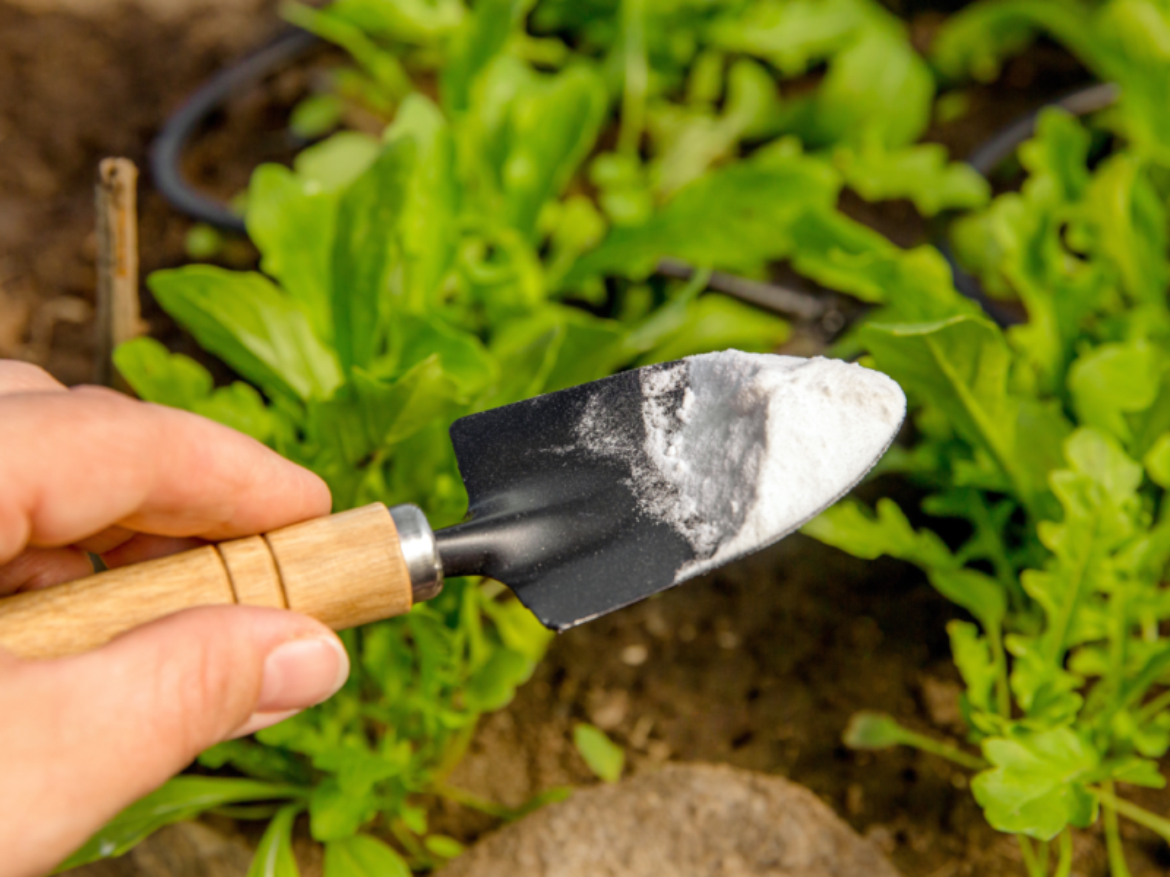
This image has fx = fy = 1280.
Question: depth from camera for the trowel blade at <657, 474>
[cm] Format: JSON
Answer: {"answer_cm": 24.9}

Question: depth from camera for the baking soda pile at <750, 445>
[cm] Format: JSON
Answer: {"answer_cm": 23.7}

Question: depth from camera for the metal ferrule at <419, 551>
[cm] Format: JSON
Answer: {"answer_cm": 23.2}

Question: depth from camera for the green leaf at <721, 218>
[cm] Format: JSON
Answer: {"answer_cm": 35.7}

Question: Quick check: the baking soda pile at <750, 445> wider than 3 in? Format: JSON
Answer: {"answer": false}

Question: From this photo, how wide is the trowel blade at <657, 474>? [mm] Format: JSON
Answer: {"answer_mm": 40}

